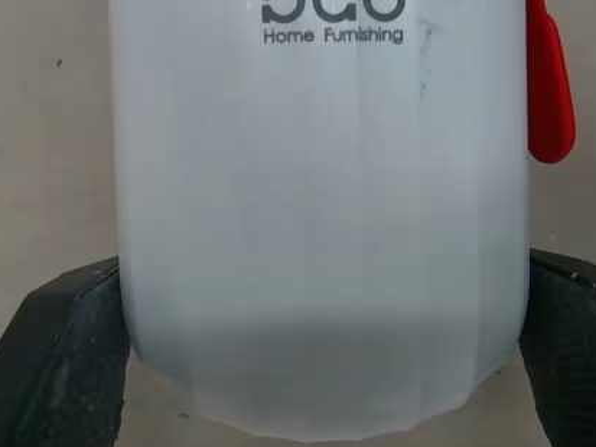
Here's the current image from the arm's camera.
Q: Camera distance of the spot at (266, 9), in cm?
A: 7.4 cm.
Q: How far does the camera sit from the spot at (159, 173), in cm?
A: 7.9 cm.
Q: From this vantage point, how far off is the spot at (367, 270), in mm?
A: 76 mm.
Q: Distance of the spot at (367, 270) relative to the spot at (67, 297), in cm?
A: 4.0 cm.
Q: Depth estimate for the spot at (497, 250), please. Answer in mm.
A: 80 mm.
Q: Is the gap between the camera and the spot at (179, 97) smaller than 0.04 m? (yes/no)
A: No.
